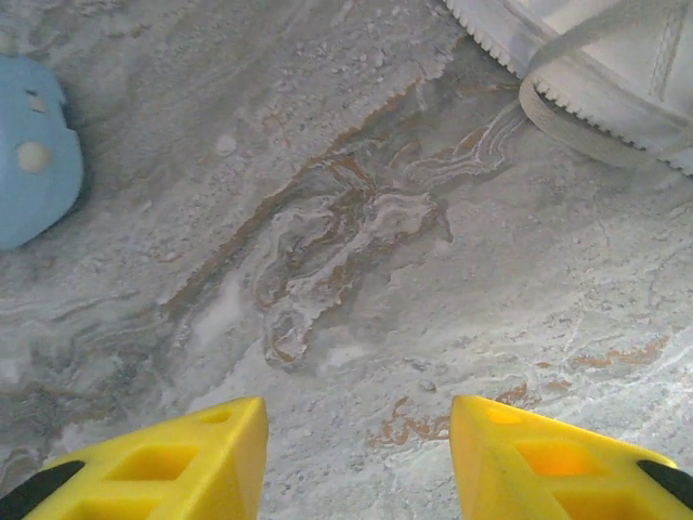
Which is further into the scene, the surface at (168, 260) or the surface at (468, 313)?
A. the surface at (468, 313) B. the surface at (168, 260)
B

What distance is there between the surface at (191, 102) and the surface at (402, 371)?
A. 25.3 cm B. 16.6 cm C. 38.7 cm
B

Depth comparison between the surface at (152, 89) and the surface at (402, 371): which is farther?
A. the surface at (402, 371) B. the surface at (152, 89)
B

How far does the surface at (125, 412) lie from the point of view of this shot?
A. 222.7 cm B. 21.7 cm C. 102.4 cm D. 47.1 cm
B

